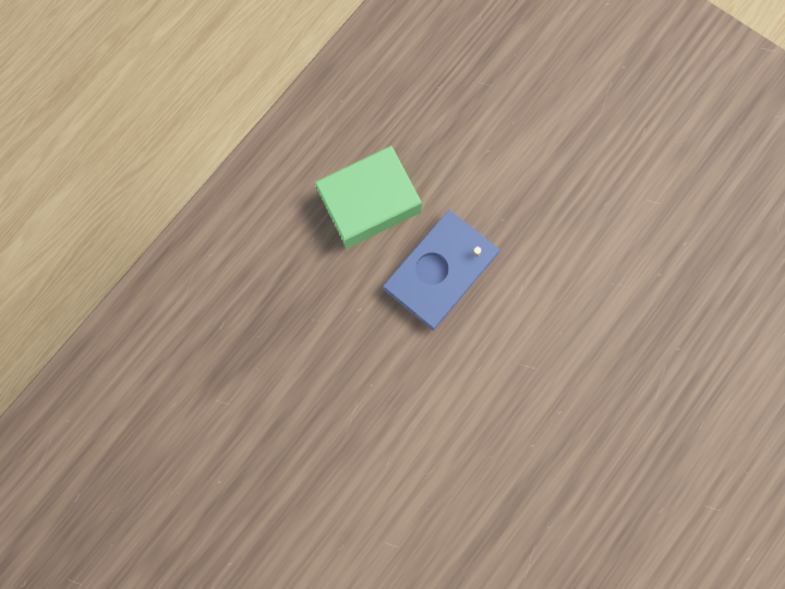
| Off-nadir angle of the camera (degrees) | 11° |
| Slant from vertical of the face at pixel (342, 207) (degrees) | 90° |
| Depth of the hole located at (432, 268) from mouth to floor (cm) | 0.8 cm |
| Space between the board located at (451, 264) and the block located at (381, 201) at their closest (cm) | 1.8 cm |
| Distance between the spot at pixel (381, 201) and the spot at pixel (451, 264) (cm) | 7.7 cm |
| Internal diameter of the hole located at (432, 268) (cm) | 2.7 cm |
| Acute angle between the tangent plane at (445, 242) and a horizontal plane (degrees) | 0° |
